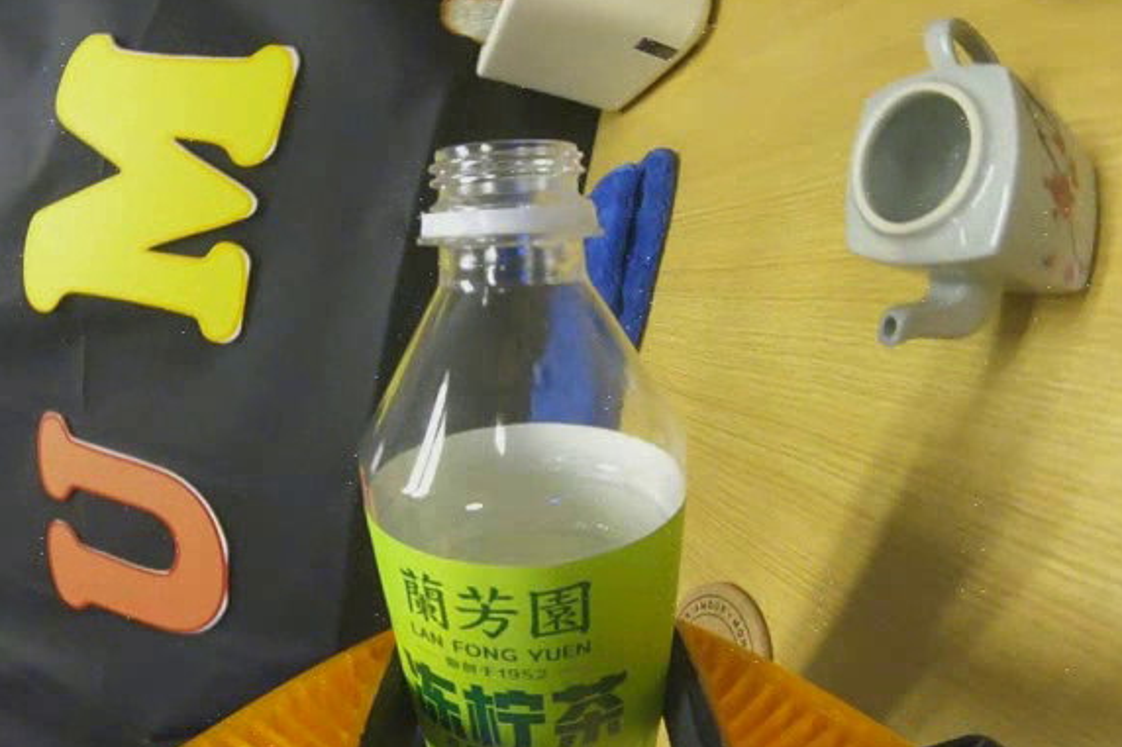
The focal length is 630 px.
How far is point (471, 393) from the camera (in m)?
0.09
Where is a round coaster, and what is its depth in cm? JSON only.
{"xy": [716, 606], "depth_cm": 25.2}
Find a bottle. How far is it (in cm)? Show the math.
Position in the image: (524, 446)
Edge pixels: (365, 503), (683, 503)
Size in pixels = 683 - 365 = 318 px
Actual size ≈ 4.8 cm
Distance from the camera = focal length * actual size / size in pixels = 630 * 4.8 / 318 = 9.5 cm
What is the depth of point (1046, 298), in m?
0.12
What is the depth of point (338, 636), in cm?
66.2
